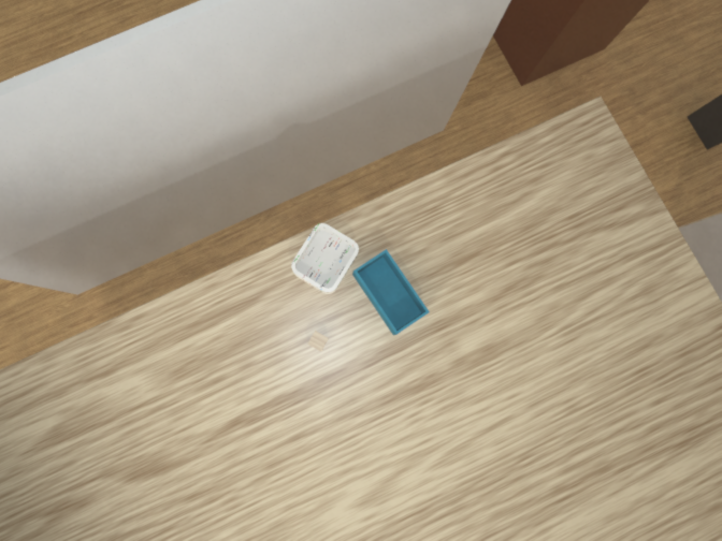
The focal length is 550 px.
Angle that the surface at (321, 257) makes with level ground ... 0°
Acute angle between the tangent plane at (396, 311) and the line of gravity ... 90°
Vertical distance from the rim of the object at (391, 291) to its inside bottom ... 48 mm
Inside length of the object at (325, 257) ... 93 mm
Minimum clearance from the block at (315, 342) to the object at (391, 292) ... 101 mm
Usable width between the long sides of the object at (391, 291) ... 61 mm
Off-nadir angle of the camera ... 8°
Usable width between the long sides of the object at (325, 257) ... 79 mm
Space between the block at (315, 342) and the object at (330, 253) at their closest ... 70 mm
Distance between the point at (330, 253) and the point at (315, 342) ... 166 mm
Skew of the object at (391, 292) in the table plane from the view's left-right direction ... 56°
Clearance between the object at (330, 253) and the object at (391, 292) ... 10 mm
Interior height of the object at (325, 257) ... 31 mm
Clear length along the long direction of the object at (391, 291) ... 125 mm
